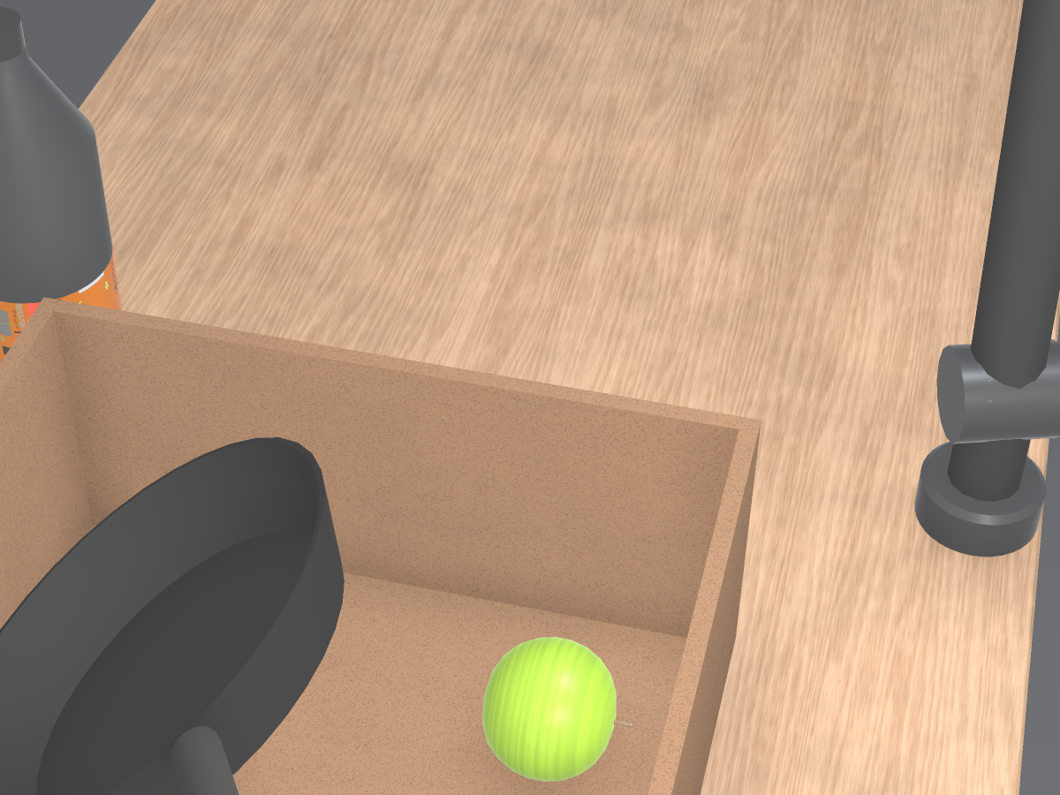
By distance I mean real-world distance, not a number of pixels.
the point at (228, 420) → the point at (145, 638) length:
153 mm
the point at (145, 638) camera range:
1065 mm
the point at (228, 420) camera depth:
1169 mm
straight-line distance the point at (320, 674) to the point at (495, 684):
129 mm
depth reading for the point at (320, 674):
1173 mm
